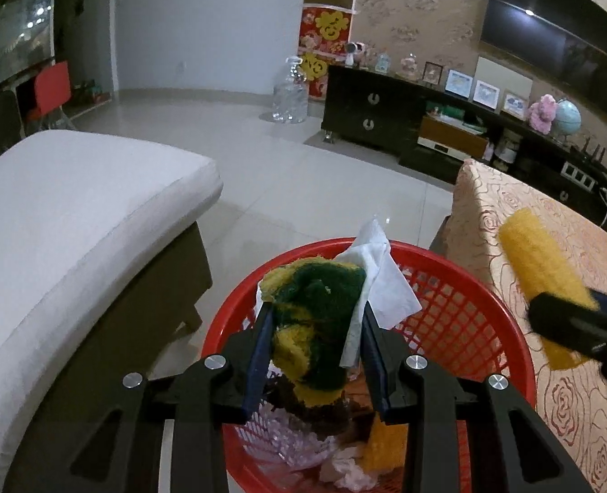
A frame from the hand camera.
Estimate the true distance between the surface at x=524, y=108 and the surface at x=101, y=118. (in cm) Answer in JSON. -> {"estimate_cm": 316.6}
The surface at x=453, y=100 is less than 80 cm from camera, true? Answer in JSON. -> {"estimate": false}
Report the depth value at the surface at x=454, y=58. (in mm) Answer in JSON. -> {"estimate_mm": 1182}
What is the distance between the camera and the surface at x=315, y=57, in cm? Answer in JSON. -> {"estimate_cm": 151.4}
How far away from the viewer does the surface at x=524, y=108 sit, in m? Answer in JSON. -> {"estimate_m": 0.907}
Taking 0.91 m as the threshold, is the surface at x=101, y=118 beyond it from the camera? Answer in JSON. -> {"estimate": true}
